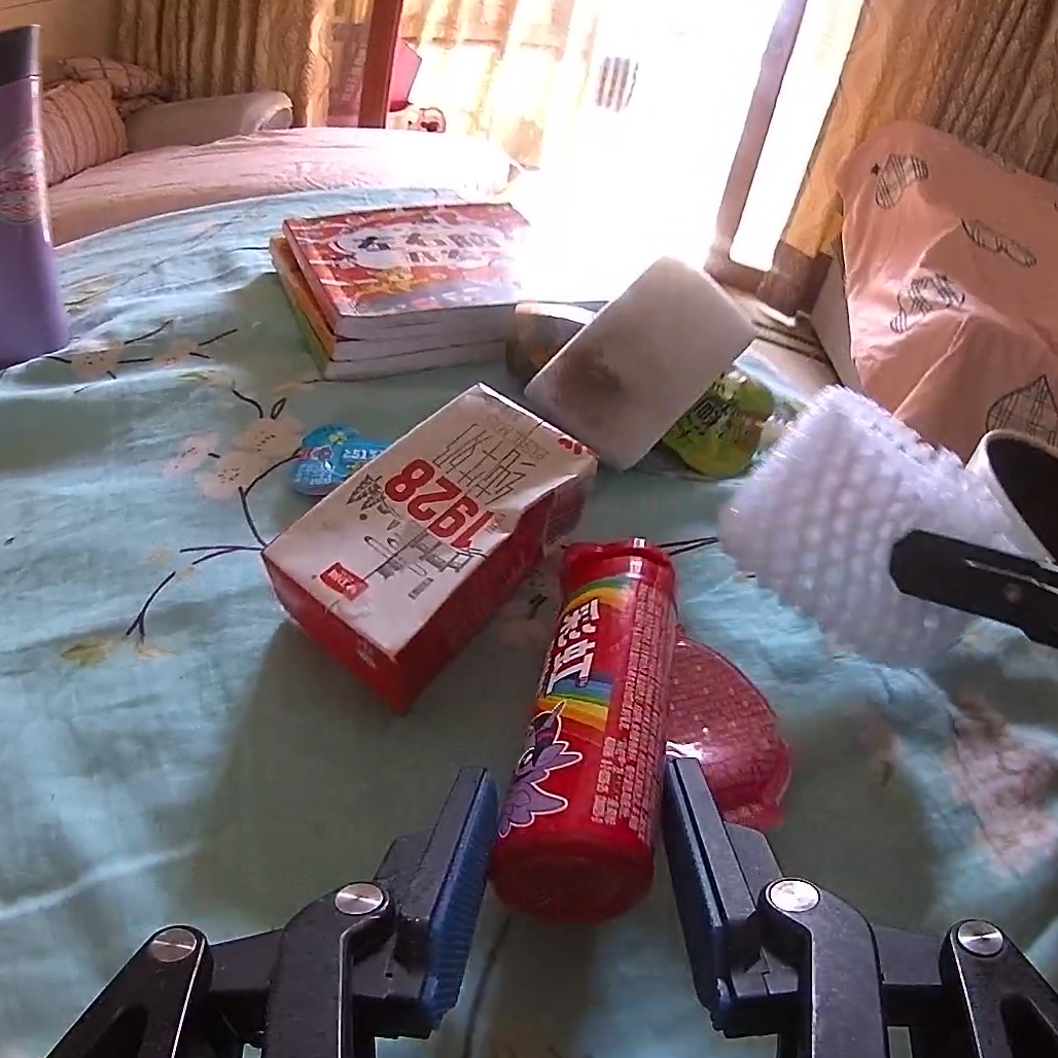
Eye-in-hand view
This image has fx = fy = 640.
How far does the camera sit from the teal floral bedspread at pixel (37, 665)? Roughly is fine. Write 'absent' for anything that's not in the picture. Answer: Somewhere near 14 cm.
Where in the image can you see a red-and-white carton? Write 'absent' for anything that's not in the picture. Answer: (419, 541)
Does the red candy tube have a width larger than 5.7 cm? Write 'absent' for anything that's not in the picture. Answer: no
